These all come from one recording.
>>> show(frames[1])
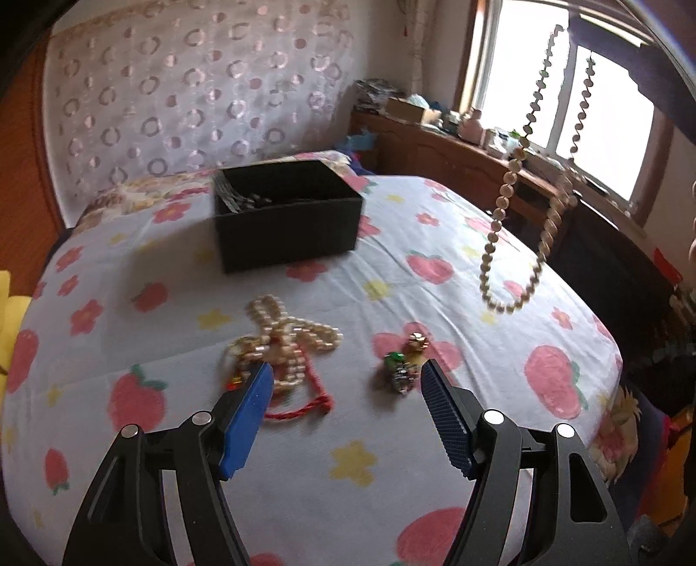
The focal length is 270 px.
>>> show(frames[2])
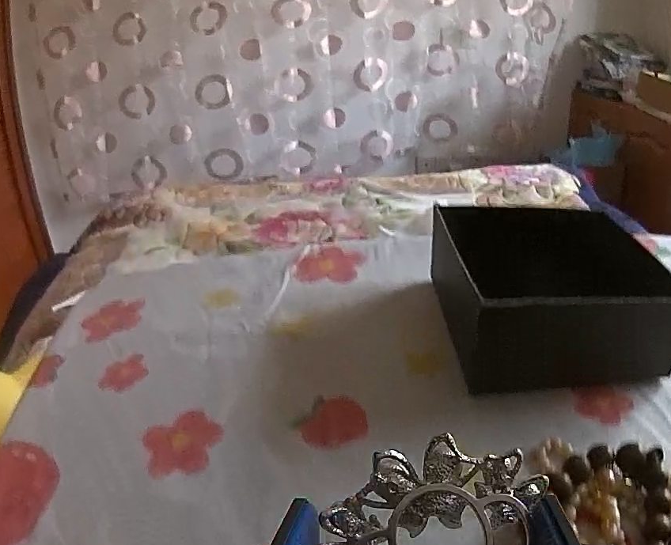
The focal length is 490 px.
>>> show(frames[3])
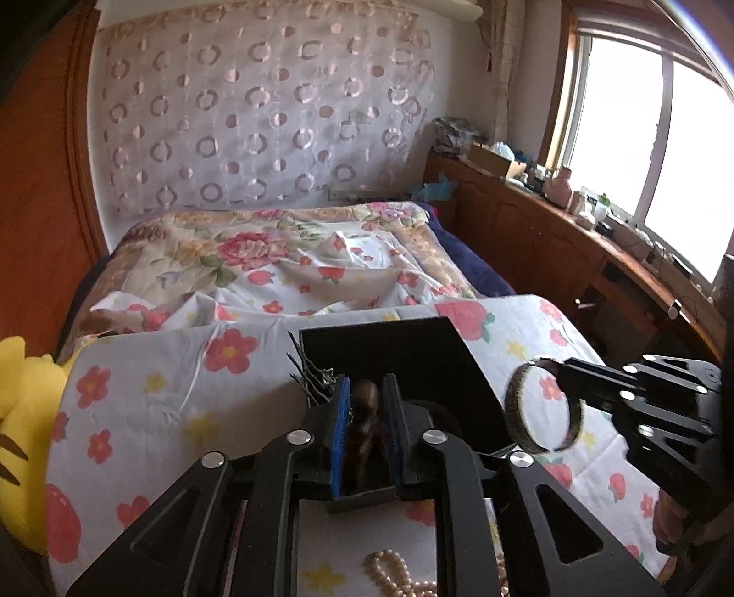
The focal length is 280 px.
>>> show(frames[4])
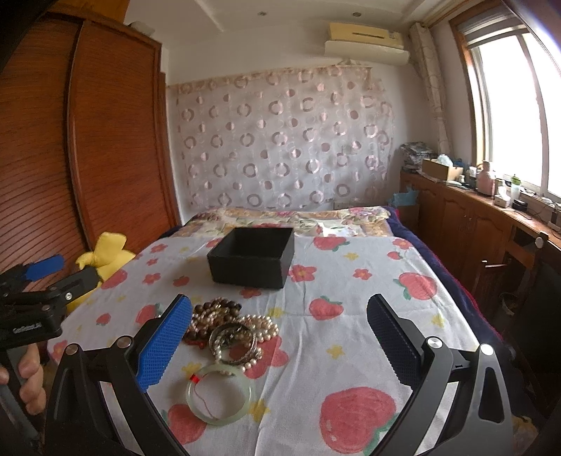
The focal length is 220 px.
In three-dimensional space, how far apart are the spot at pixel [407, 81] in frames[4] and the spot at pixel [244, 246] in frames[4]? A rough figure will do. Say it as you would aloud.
two hundred forty-two centimetres

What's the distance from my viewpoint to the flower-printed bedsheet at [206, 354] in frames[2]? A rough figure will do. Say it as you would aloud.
twenty-eight centimetres

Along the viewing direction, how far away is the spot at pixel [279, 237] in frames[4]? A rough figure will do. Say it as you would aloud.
forty-two centimetres

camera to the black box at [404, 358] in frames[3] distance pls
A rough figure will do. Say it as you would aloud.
twenty-four centimetres

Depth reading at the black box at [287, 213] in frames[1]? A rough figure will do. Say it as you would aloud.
twenty centimetres

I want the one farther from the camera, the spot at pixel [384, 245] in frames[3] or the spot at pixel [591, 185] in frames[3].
the spot at pixel [591, 185] in frames[3]

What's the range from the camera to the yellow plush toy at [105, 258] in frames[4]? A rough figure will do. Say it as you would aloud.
fifty-eight centimetres

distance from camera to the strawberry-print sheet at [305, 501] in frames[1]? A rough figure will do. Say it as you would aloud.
ten centimetres

